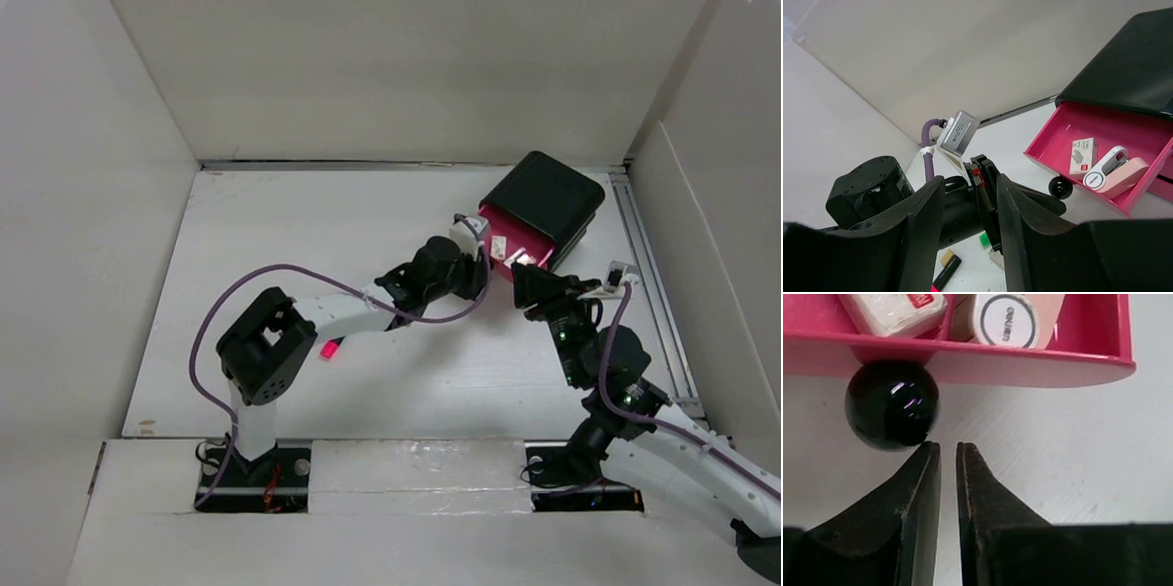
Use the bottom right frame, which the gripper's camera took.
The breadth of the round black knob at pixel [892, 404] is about 0.029 m.
